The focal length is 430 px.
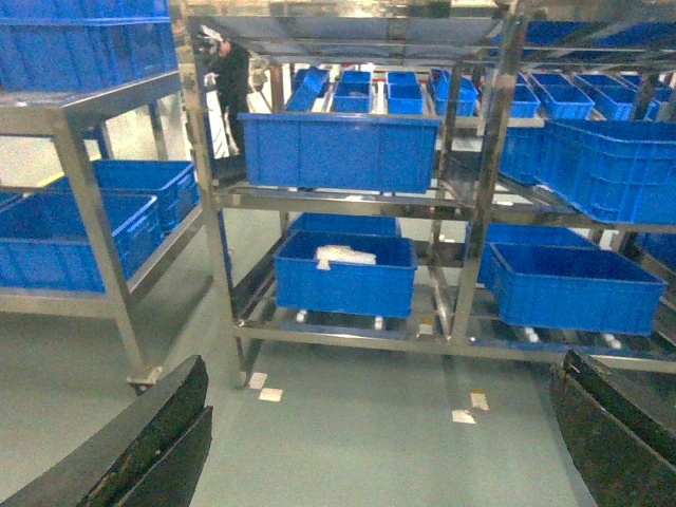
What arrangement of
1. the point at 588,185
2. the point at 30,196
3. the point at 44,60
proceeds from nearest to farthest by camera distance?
the point at 588,185
the point at 44,60
the point at 30,196

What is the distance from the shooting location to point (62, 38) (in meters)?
1.078

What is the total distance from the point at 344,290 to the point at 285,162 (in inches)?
16.79

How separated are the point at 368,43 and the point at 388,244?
0.650 metres

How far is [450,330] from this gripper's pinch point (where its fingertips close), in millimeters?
1158

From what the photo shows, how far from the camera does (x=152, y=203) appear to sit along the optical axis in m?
1.342

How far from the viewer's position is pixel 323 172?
3.424ft

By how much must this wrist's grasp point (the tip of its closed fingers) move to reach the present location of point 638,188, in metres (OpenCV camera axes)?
(0.556, -0.171, 0.730)

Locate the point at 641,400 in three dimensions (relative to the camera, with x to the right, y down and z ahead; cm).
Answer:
(5.7, 2.7, 8.3)

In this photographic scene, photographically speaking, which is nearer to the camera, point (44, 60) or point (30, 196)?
point (44, 60)

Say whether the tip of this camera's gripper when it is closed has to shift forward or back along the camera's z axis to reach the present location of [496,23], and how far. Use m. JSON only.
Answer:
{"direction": "forward", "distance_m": 0.741}

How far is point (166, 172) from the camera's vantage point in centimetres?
163.9

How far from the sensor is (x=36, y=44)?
3.585 ft

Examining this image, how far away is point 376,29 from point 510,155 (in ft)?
2.203

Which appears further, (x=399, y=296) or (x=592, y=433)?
(x=399, y=296)

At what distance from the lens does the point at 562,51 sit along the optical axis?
1.089 meters

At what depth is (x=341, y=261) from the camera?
4.076 ft

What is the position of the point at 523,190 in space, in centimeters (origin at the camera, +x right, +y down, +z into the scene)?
(53.6, -22.8, 131.3)

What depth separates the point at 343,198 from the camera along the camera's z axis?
1.026 meters

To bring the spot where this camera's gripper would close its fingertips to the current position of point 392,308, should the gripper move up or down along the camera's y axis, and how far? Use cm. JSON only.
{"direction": "down", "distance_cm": 11.1}

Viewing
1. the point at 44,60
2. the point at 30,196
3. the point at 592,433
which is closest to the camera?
the point at 592,433

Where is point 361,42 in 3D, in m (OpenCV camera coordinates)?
(0.033, -0.570, 1.091)

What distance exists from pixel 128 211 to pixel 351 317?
81.9 cm

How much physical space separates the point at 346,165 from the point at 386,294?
1.373ft

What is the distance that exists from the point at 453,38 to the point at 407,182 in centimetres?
35.1

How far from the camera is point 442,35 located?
0.979 m

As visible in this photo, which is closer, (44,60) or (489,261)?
(44,60)
